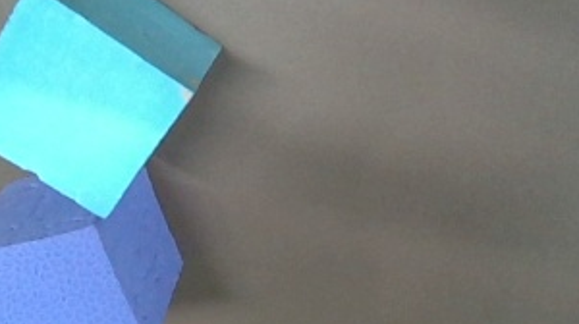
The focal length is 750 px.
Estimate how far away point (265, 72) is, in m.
0.30
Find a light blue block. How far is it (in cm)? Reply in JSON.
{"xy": [91, 70], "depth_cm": 24.3}
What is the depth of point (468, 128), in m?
0.31
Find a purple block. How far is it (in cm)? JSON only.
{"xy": [49, 276], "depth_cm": 26.7}
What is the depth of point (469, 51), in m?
0.30
